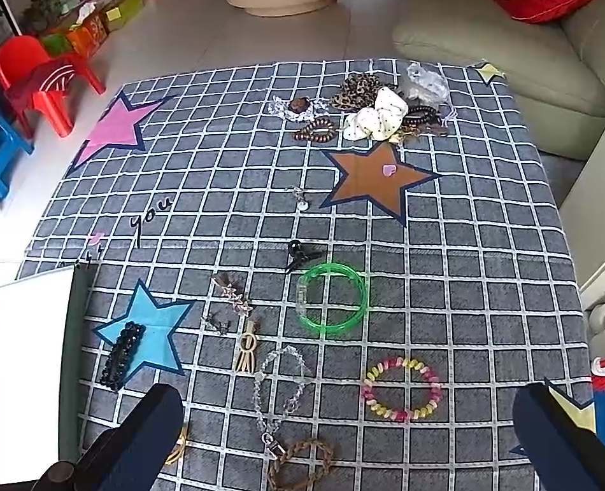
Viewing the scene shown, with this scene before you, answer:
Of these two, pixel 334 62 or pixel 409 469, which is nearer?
pixel 409 469

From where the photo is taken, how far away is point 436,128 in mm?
535

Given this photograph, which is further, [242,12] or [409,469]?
[242,12]

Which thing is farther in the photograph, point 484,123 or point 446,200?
point 484,123

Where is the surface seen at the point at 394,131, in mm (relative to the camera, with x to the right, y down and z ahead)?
(122, -157, 509)

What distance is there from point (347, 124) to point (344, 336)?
310 millimetres

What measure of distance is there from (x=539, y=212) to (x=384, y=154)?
22.2 cm

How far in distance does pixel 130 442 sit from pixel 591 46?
1283 millimetres

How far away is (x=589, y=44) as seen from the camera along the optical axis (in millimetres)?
799

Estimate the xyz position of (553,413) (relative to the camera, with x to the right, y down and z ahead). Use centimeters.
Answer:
(6.2, 4.1, 7.6)

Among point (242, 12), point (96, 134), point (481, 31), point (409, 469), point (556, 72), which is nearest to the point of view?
point (409, 469)

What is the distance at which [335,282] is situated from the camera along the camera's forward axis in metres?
0.418

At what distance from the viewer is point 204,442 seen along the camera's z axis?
0.338m

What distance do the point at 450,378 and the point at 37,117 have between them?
249.7 centimetres

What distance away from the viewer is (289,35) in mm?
1886

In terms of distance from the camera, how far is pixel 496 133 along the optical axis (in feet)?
1.719

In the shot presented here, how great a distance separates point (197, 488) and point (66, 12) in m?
3.248

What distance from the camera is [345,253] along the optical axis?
1.427ft

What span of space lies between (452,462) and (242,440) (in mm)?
199

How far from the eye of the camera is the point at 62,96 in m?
1.600

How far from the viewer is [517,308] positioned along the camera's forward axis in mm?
372

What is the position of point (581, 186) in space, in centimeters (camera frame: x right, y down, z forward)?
(70.6, -16.8, 81.2)

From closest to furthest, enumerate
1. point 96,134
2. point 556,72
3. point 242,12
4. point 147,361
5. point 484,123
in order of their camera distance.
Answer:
point 147,361, point 484,123, point 96,134, point 556,72, point 242,12
